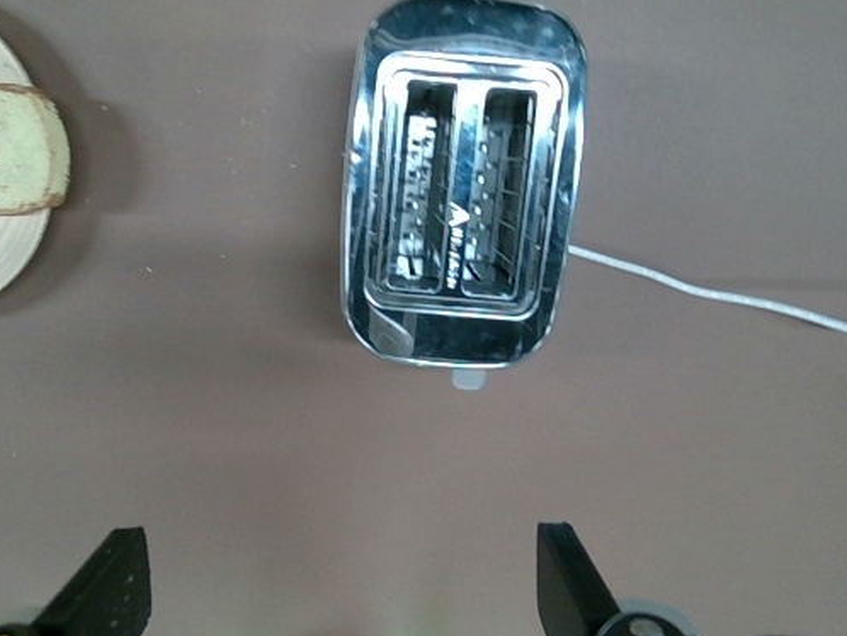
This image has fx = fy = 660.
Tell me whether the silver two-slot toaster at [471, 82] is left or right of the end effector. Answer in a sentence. Relative to my fingers, the silver two-slot toaster at [471, 82] is on my right.
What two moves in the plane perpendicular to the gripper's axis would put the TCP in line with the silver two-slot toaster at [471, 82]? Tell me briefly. You'd move 69 mm right and 167 mm up.
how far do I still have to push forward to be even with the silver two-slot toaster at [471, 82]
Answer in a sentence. Only counting the approach direction, the silver two-slot toaster at [471, 82] is forward of the fingertip plane by 282 mm.
